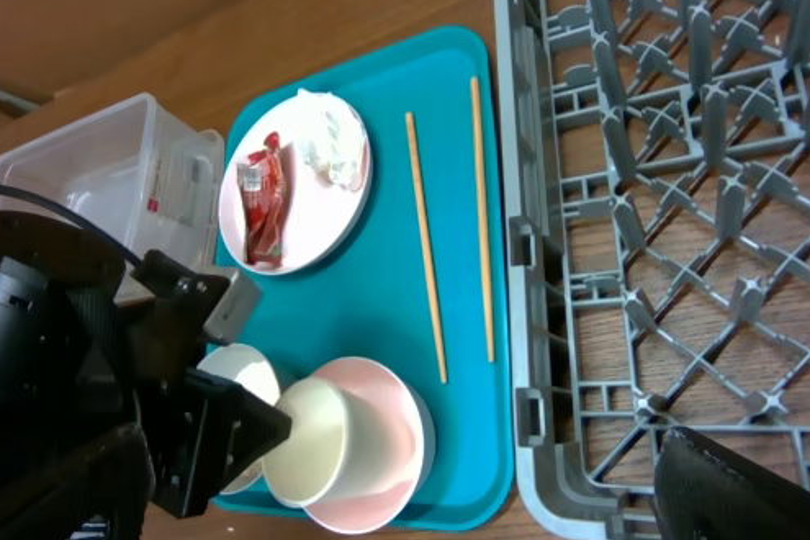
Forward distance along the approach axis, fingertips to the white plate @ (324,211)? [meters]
0.402 m more.

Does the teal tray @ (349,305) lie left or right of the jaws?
Left, as far as I can tell.

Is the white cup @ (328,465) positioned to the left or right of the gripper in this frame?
Looks like left.

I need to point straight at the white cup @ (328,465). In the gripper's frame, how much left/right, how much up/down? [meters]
The gripper should go 0.047 m to the left and 0.182 m down.

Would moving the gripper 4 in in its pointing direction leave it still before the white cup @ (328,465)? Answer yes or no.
Yes

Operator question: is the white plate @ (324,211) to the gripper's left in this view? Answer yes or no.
Yes

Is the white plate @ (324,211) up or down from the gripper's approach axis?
You'd move down.

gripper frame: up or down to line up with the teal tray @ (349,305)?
You'd move down.

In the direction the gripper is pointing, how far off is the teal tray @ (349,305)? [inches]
13.2 in from the fingertips.

